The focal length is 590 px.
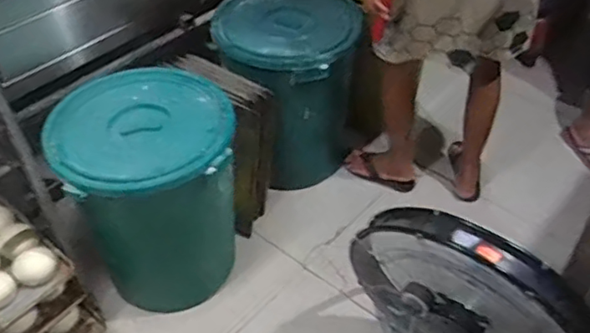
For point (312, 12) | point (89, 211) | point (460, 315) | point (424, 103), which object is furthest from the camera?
point (424, 103)

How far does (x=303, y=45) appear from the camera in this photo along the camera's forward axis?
1658 millimetres

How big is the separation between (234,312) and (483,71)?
960 millimetres

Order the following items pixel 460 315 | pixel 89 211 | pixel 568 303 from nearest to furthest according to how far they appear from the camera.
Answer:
pixel 568 303, pixel 460 315, pixel 89 211

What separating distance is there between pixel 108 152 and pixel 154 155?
10.7 cm

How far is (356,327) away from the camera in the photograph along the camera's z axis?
156.9 centimetres

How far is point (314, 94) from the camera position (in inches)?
68.82

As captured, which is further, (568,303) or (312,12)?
(312,12)

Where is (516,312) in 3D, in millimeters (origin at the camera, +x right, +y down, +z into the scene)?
(416, 274, 1105)

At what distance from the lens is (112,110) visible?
1.436 meters

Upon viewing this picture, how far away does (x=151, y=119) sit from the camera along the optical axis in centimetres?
141.2

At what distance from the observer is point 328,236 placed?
1.913 meters

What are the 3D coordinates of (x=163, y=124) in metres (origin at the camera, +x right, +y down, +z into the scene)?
(-0.312, -0.100, 1.393)

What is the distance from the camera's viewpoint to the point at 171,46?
6.118ft

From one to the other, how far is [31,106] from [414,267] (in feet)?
3.462

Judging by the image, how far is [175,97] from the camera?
1.449 metres

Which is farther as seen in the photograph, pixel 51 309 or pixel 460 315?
pixel 51 309

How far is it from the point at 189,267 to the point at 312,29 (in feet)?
2.508

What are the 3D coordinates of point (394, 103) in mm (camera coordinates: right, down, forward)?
(309, -197, 1833)

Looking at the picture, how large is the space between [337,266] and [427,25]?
2.336 feet

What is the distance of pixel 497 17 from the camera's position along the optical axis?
148.2 cm

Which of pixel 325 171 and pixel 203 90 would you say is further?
pixel 325 171

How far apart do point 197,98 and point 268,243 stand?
1.951 ft
